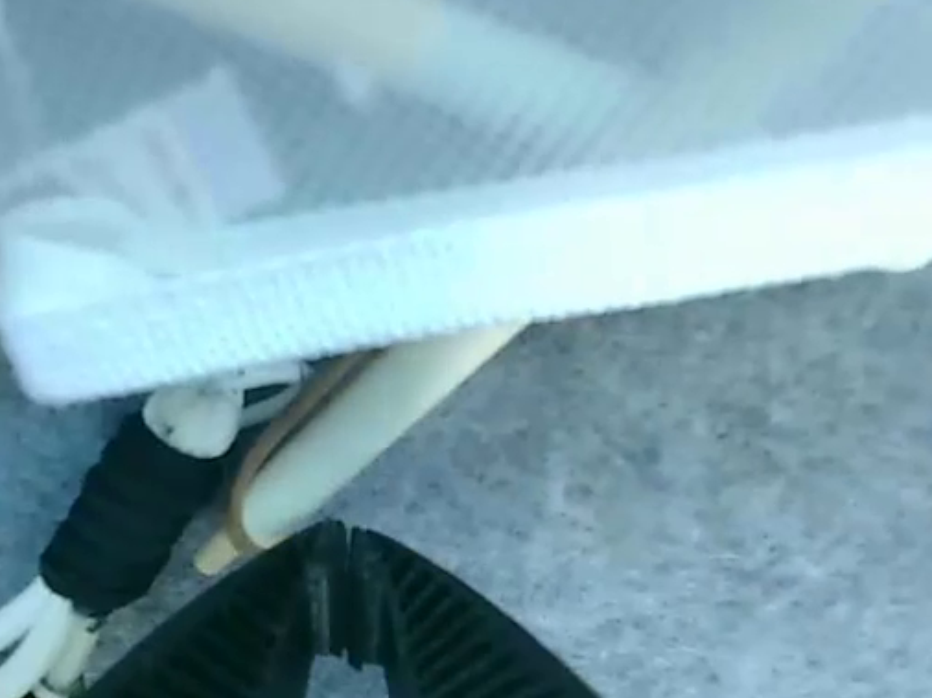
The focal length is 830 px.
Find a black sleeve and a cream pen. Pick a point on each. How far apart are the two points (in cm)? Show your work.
Black sleeve: pixel (131, 492), depth ≈ 12.5 cm
Cream pen: pixel (352, 435), depth ≈ 12.4 cm
Gap across the image ≈ 3.4 cm
Depth gap = 12.5 − 12.4 = 0.1 cm
Total distance = √(gap across the image² + depth gap²) = √(3.4² + 0.1²) = 3.4 cm
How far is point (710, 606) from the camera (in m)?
0.15
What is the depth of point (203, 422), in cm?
12.4
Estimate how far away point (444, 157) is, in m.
0.11
